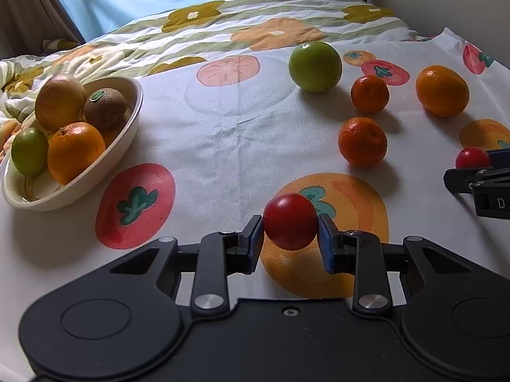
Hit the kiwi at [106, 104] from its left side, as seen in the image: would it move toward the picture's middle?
yes

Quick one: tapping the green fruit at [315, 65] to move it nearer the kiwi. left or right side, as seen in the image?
right

